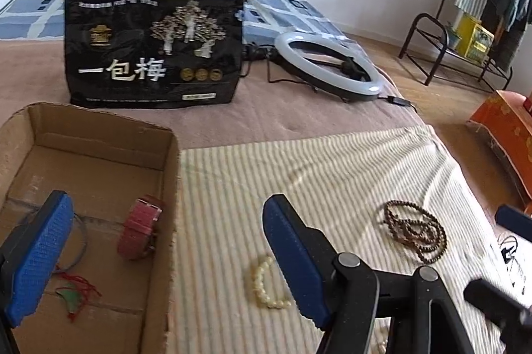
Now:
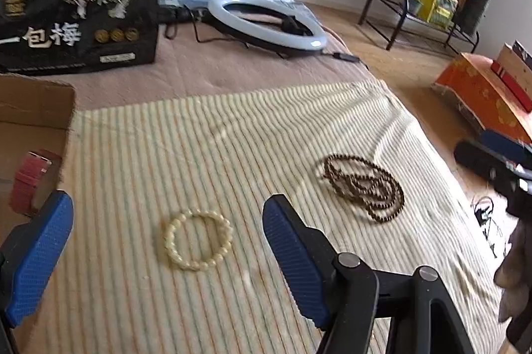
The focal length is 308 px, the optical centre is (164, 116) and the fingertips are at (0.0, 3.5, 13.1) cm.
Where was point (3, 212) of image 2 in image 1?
[99, 253]
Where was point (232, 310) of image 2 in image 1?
[308, 343]
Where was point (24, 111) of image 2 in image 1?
[115, 149]
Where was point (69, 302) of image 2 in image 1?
[166, 340]
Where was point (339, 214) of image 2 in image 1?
[395, 256]
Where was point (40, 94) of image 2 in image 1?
[135, 134]
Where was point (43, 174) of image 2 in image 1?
[155, 222]
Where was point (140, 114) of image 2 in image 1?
[225, 157]
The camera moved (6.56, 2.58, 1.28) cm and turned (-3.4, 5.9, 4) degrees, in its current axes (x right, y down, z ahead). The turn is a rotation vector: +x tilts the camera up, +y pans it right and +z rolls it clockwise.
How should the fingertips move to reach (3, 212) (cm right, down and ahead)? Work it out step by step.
In image 1: (99, 253)
Lens distortion: too large to triangulate
Depth ~ 23.6 cm
Right of the camera ~ -14.3 cm
Down from the camera ~ 8.5 cm
From the fingertips = (right, down, depth) - fingertips = (-14.3, 8.5, 23.6) - (0.0, 3.5, 13.1) = (-14.3, 5.0, 10.5) cm
Between the fingers? no
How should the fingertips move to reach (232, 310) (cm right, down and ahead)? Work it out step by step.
In image 1: (308, 343)
Lens distortion: too large to triangulate
Depth ~ 20.5 cm
Right of the camera ~ 5.4 cm
Down from the camera ~ 15.5 cm
From the fingertips = (right, down, depth) - fingertips = (5.4, 15.5, 20.5) - (0.0, 3.5, 13.1) = (5.4, 12.0, 7.4) cm
Between the fingers? no
